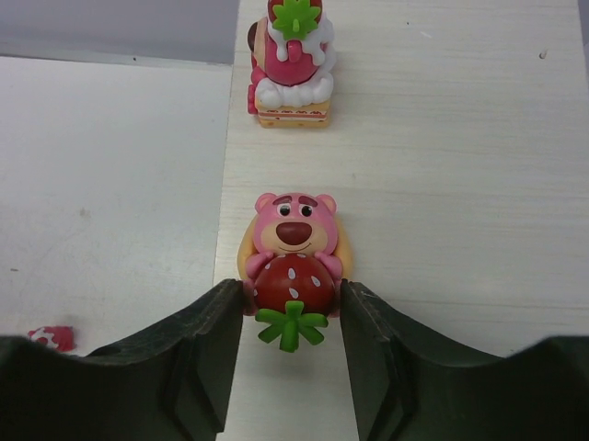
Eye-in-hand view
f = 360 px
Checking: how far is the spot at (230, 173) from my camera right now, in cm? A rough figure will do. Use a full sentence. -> From the look of it, the spot at (230, 173) is 19 centimetres from the camera.
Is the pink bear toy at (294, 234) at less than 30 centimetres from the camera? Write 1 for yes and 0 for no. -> 1
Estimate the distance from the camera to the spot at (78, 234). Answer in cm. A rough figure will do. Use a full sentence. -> Measured from the camera, the spot at (78, 234) is 54 centimetres away.
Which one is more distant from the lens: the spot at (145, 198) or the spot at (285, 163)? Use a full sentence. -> Out of the spot at (145, 198) and the spot at (285, 163), the one further from the camera is the spot at (145, 198).
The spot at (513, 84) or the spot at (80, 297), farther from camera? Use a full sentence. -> Looking at the spot at (513, 84) and the spot at (80, 297), the one further back is the spot at (80, 297).
